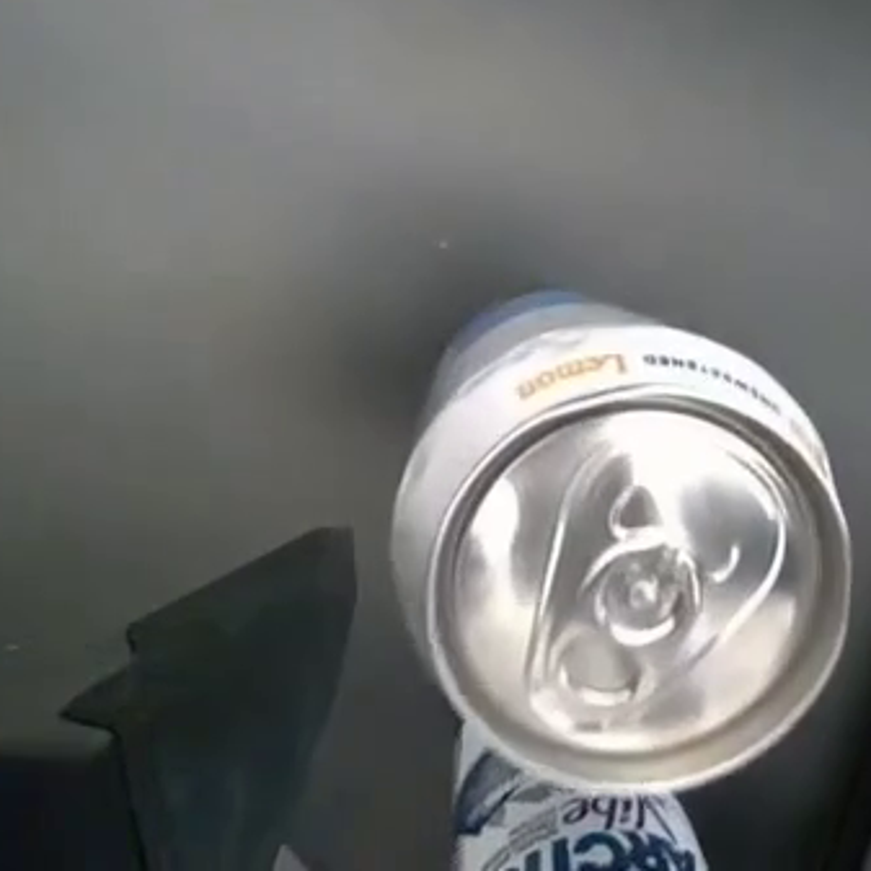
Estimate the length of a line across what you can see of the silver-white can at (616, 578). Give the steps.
Actual span ≈ 6.3 cm
Edges: (550, 778), (697, 337)
Span in pixels = √((697 − 550)² + (778 − 337)²) = 465 px
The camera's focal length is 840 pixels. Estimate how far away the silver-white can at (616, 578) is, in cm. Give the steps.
Depth = focal length × actual span / span in pixels = 840 × 6.3 / 465 = 11.4 cm
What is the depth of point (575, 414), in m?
0.107
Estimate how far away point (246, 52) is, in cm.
20.2
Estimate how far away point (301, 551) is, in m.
0.095
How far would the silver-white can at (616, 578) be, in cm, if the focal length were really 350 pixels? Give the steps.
Depth = focal length × actual span / span in pixels = 350 × 6.3 / 465 = 4.7 cm
